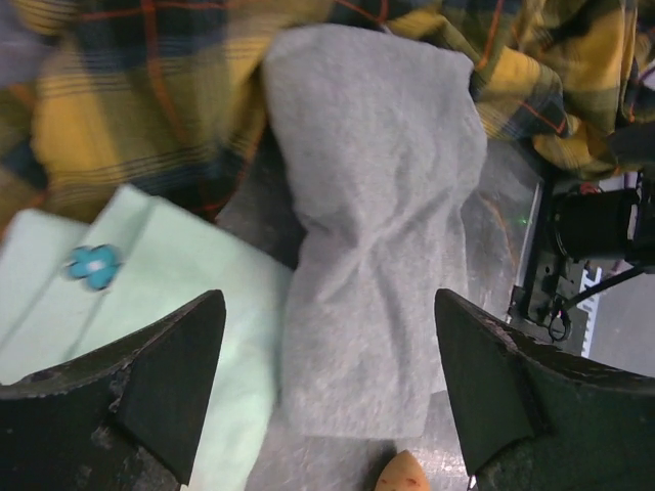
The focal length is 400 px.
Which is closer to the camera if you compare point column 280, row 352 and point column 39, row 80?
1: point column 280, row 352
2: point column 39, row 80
2
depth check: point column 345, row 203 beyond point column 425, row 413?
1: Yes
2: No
2
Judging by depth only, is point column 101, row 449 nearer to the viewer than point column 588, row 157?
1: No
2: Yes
2
